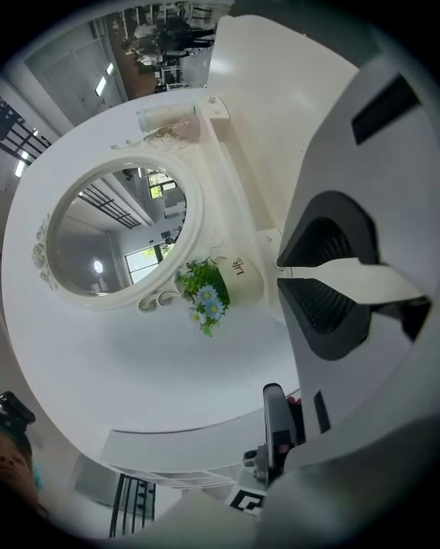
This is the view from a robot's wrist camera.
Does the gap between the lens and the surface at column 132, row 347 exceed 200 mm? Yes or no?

Yes

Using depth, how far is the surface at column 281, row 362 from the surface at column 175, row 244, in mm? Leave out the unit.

636

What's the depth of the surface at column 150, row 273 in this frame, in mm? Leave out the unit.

330

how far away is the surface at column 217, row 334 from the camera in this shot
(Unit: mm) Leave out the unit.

425

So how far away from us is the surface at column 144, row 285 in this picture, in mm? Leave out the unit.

328

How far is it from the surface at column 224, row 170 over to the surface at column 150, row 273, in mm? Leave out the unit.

324

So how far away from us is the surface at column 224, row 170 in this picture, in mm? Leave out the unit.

261

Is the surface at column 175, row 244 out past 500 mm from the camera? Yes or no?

No

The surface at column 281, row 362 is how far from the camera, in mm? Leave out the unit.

476

